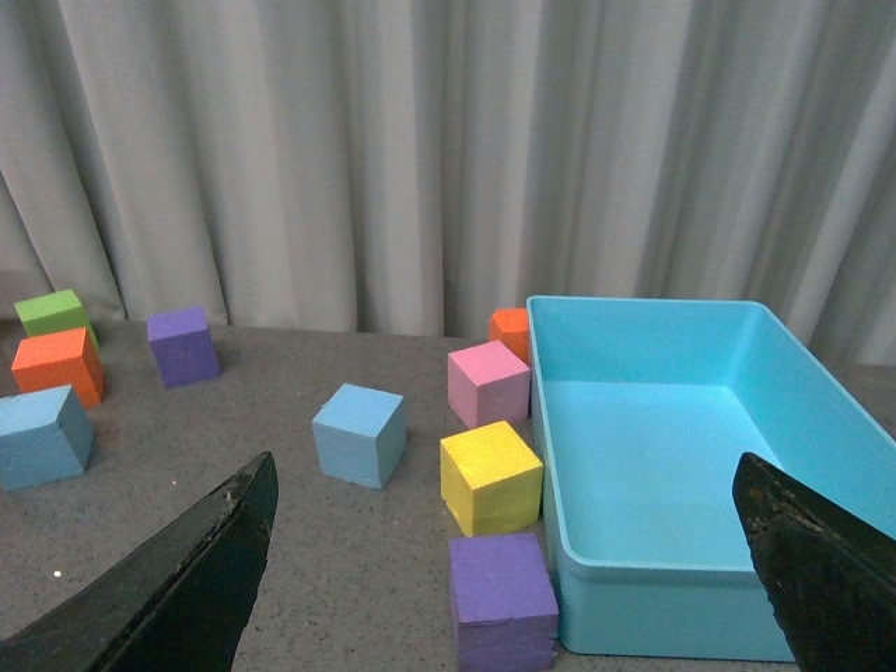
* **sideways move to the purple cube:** right 2.3 cm
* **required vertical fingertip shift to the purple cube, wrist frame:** down 21.8 cm
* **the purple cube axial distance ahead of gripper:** 12.7 cm
